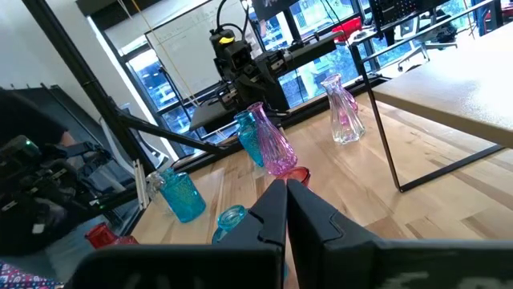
After rotating the image 360 degrees, is the red vase at (100, 236) on the left or right of the ribbed pink vase at (280, 159)?
left
If a depth image from this camera shows near things brighter, would the red vase at (100, 236) appear brighter than the ribbed pink vase at (280, 159)?
yes
Suppose the photo is turned upside down. Does the red vase at (100, 236) end up nearer the bottom than the ribbed pink vase at (280, 159)?
no
If someone wrongly assumed the red vase at (100, 236) and the ribbed pink vase at (280, 159) were equally far from the camera, would they overestimate or underestimate how big the ribbed pink vase at (280, 159) is compared with the red vase at (100, 236)?
underestimate
After mirroring the image left-to-right, would the ribbed pink vase at (280, 159) sit to the left or right of the red vase at (100, 236)?
left
